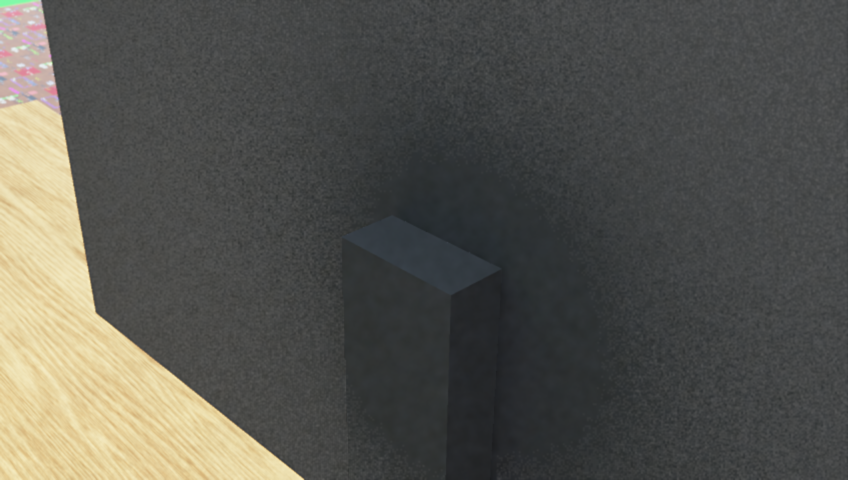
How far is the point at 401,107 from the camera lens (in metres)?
0.349

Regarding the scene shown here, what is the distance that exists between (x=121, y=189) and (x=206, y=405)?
0.229 metres

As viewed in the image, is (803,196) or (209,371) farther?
(209,371)

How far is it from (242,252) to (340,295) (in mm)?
72

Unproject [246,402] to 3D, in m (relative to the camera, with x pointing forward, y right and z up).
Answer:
(0.517, -0.093, -0.085)

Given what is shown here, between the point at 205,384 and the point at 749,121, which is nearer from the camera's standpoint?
the point at 749,121

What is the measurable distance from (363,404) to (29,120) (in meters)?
0.955

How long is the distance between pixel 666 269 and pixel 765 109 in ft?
0.194

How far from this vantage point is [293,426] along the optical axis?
0.488m

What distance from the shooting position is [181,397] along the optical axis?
28.53 inches

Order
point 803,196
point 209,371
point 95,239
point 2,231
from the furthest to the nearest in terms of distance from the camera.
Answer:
1. point 2,231
2. point 95,239
3. point 209,371
4. point 803,196

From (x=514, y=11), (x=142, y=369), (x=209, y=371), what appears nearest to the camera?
(x=514, y=11)

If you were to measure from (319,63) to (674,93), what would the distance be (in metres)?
0.155

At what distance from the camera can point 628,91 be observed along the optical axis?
0.908 ft

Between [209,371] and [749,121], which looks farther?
[209,371]

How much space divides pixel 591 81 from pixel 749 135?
0.166 ft

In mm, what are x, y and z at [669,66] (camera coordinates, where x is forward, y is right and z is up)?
(265, 66, 46)

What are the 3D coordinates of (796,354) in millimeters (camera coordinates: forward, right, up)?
(266, 100, -31)

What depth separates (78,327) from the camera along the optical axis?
80.4 cm

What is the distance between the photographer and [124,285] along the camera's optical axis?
582mm

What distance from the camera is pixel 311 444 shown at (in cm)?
48.0

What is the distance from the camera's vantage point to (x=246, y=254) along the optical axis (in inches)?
18.29

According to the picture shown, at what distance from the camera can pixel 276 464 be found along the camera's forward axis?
0.662m
